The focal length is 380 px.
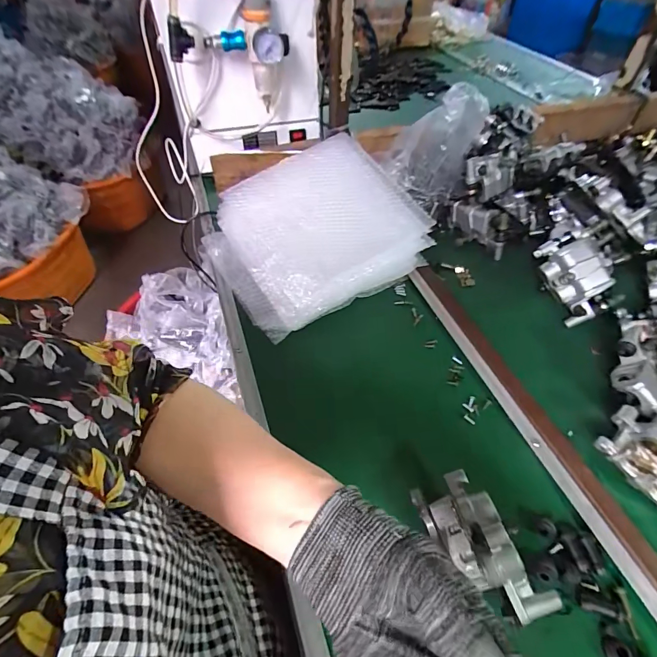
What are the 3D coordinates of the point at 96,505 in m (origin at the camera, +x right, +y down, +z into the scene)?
(-0.121, 0.093, 0.198)

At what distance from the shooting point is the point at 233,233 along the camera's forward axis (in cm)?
51.8

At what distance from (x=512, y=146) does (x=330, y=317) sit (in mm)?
423

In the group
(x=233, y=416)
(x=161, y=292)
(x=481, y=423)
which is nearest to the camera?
(x=233, y=416)

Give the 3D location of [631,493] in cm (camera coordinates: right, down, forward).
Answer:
(30.2, 16.4, 37.8)

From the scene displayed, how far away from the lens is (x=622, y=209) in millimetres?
535

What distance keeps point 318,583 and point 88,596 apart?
0.109 m

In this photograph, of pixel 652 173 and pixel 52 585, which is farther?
pixel 652 173

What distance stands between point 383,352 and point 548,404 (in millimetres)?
198

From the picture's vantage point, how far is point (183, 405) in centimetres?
29.9

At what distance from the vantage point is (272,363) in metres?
0.477

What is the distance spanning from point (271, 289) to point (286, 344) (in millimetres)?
73

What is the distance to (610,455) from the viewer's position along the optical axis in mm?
359

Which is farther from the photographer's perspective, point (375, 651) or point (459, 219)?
point (459, 219)

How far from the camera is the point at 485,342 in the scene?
0.499 m

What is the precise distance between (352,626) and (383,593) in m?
0.031

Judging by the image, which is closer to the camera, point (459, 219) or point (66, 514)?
point (66, 514)

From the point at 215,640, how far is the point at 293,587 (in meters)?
0.072

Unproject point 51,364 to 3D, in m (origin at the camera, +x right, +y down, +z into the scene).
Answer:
(-0.152, 0.020, 0.208)

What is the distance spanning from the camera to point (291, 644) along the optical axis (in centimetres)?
35.8

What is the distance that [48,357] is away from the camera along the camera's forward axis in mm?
206

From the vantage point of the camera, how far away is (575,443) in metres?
0.407

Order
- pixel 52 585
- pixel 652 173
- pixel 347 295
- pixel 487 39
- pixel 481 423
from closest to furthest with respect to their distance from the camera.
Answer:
pixel 52 585 < pixel 481 423 < pixel 347 295 < pixel 652 173 < pixel 487 39
